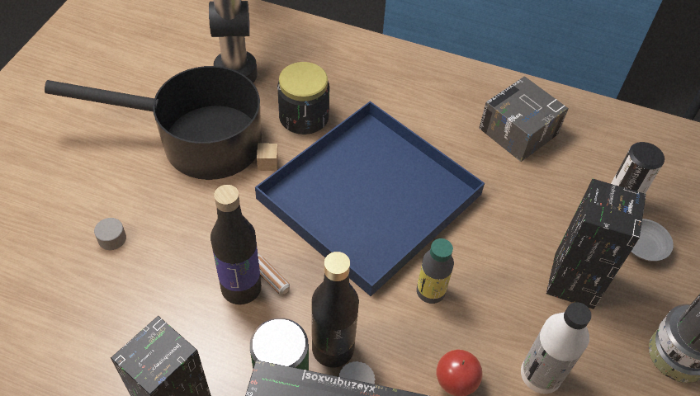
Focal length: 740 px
The camera sees the tray at (370, 195) at a depth of 1.21 m.
The 3D distance between the block at (267, 157) and the bowl at (653, 242) comes to 0.63 m.
The z-distance from the camera to the block at (267, 157) is 1.21 m.
The estimated distance from the tray at (370, 195) to the screwdriver at (272, 276) is 0.22 m.
The estimated depth of the surface at (645, 139) from the camera is 1.31 m.
The surface at (645, 139) lies at a distance from the surface at (272, 327) of about 0.77 m.
Between the bowl at (653, 242) and the surface at (418, 90), the nearer to the camera turns out to be the bowl at (653, 242).
As far as I can tell, the screwdriver at (272, 276) is 1.09 m from the camera.
